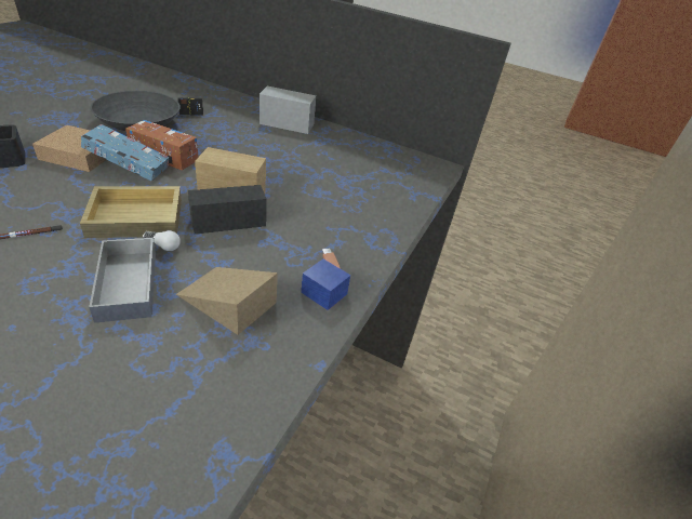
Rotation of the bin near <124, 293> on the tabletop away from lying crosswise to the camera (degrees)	75 deg
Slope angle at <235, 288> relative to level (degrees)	26 deg
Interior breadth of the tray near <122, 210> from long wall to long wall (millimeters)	84 mm
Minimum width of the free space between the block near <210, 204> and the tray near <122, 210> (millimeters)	18 mm
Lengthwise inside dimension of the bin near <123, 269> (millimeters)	121 mm
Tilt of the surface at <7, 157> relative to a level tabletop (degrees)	90 deg
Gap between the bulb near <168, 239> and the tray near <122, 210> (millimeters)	10 mm
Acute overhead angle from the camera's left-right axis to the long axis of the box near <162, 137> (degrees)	23 deg
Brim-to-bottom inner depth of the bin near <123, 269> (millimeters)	25 mm
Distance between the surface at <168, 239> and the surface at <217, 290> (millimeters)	130 mm
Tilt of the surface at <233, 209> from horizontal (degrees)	90 deg
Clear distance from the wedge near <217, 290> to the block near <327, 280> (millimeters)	39 mm
